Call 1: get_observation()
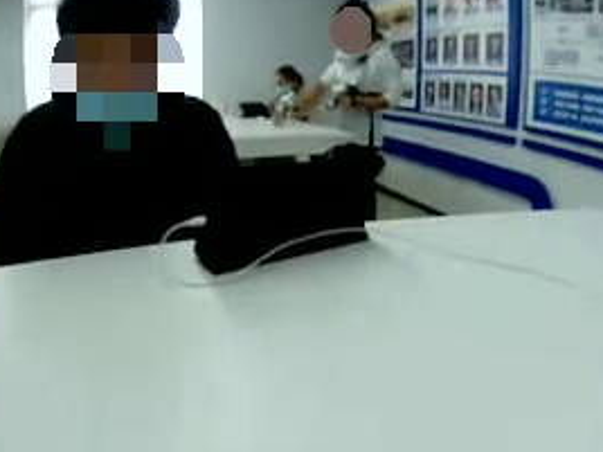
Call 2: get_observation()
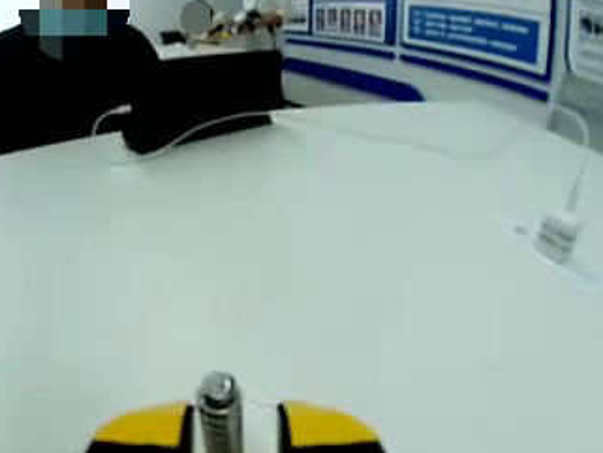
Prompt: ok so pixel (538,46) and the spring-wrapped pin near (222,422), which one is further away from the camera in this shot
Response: pixel (538,46)

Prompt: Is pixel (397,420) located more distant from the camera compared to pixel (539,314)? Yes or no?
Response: No.

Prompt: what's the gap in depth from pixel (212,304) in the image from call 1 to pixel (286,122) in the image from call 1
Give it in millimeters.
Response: 2146

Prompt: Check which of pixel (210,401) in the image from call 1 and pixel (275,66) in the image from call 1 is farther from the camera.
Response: pixel (275,66) in the image from call 1

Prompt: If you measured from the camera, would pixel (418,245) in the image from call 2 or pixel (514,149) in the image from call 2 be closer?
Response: pixel (418,245) in the image from call 2

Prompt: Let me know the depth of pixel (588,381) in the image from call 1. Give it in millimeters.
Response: 310

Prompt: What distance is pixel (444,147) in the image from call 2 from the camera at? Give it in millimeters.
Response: 557

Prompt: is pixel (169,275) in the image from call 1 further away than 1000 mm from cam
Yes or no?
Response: No.

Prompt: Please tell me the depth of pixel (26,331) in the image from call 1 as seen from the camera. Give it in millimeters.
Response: 388

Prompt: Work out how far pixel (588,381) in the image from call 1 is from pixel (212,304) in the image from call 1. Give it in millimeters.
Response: 346

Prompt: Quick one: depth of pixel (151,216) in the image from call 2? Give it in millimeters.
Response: 327

